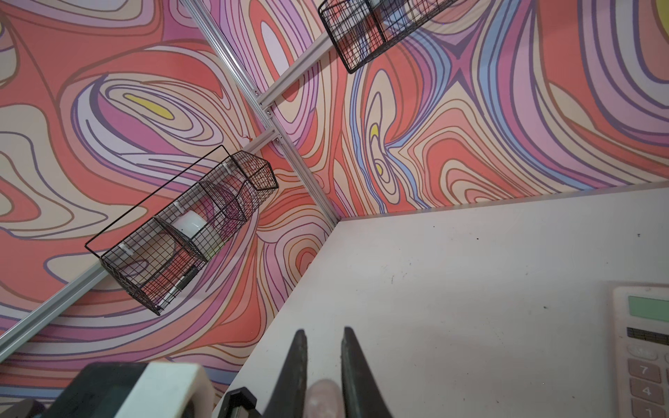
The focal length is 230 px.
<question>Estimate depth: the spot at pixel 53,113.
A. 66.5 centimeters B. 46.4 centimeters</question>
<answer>B</answer>
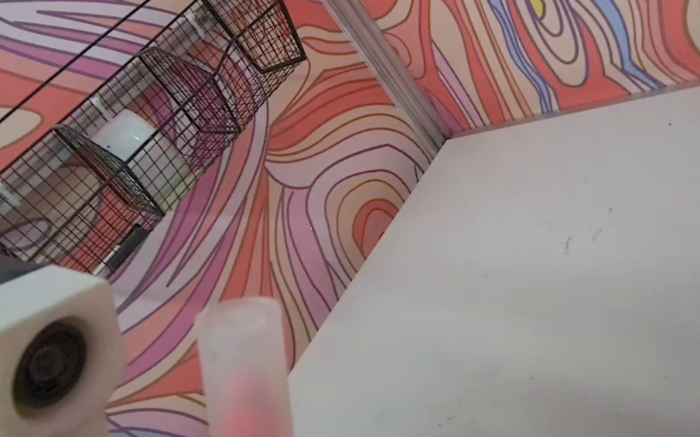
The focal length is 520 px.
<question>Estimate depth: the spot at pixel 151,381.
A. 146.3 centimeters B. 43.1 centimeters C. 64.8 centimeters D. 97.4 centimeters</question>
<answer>C</answer>
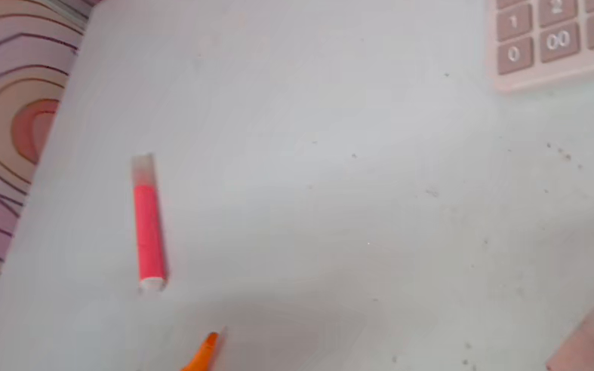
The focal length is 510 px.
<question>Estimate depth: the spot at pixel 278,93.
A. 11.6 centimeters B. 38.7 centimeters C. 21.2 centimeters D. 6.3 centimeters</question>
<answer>B</answer>
